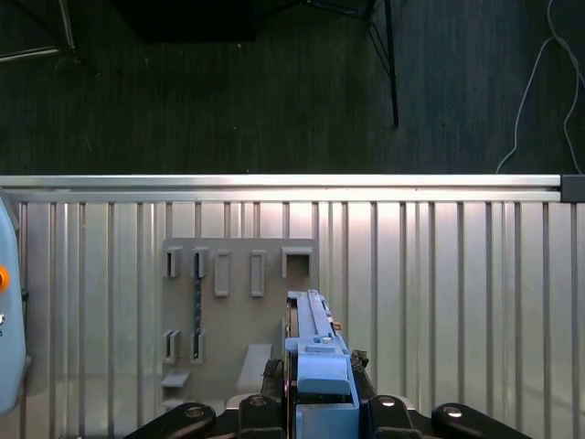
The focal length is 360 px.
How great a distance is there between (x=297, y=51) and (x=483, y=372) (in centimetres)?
119.1

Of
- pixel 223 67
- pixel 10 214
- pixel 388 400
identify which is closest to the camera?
pixel 388 400

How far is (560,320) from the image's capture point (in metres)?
0.49

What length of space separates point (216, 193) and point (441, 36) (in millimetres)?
1262

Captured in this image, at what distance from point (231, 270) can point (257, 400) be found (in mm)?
376

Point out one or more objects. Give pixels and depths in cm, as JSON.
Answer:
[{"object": "disk", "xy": [316, 330], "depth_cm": 17.2}, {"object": "ribbed tabletop", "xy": [439, 302], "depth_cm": 49.2}, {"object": "grey slotted fixture", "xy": [239, 315], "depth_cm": 47.9}]

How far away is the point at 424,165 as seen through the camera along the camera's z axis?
131.9 centimetres

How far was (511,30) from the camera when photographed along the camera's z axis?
1.35m

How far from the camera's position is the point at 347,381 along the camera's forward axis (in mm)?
120

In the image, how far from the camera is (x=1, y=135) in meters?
1.30

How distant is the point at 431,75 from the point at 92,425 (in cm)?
142.0

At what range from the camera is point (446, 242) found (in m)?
0.49

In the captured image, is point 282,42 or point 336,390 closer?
point 336,390

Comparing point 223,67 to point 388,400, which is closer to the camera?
point 388,400

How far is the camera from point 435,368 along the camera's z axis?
0.49m

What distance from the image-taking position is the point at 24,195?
1.592 feet

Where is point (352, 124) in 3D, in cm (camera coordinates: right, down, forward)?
(21.6, -35.8, 131.0)

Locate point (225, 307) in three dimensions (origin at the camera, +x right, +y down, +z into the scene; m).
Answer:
(-0.089, 0.111, 0.479)
